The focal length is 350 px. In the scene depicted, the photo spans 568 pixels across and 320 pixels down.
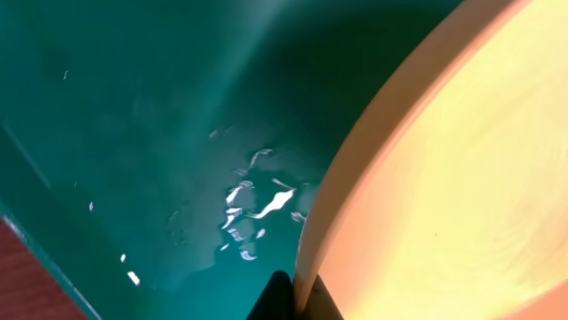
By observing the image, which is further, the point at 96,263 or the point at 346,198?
the point at 96,263

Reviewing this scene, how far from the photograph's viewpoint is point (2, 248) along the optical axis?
0.596 feet

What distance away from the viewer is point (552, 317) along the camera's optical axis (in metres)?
0.131

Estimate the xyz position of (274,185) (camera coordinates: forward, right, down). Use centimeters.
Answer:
(19.6, -0.5, 1.4)

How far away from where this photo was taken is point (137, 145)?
0.562 ft

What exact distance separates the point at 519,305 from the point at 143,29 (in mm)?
188

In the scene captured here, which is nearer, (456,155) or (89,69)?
(456,155)

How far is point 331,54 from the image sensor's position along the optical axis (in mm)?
172

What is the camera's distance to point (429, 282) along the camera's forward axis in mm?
110

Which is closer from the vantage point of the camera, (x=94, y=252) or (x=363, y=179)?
(x=363, y=179)

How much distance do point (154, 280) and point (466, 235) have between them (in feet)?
0.570

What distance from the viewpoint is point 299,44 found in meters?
0.167

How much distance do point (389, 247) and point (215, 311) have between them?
0.541 feet

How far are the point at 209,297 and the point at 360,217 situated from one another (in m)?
0.163

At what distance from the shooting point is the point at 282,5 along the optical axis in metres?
0.158

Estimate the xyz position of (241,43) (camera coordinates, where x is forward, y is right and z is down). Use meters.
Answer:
(0.161, -0.019, -0.053)

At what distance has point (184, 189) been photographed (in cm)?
18.6

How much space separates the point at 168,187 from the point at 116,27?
79mm

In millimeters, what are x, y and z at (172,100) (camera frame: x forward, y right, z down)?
(166, -53, -28)

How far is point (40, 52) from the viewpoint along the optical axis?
0.147 m

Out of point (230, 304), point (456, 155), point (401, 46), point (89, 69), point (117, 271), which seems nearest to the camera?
point (456, 155)

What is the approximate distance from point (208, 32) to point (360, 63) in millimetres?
76

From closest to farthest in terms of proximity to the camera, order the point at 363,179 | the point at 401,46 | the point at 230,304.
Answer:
the point at 363,179 < the point at 401,46 < the point at 230,304
